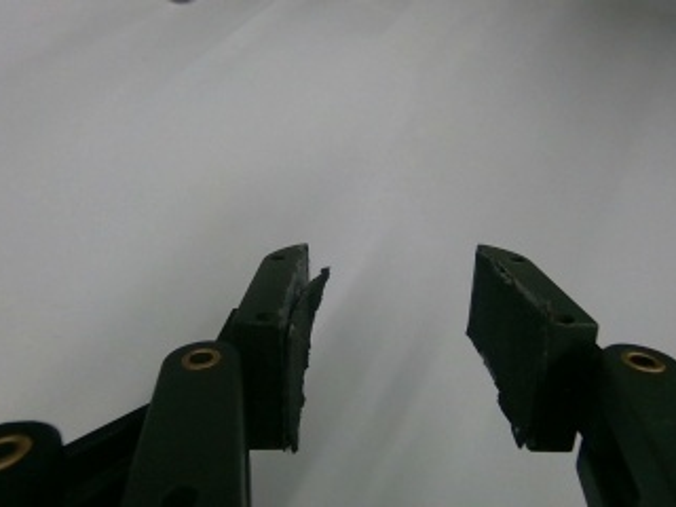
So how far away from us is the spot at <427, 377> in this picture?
The depth of the spot at <427, 377> is 0.173m.
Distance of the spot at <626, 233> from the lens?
The depth at the spot at <626, 233> is 0.212m.
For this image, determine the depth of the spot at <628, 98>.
Looking through the camera, the spot at <628, 98> is about 0.260m away.
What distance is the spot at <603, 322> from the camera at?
The distance between the lens and the spot at <603, 322> is 0.189m.
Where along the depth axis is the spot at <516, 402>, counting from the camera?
The spot at <516, 402> has a depth from the camera of 0.081m.
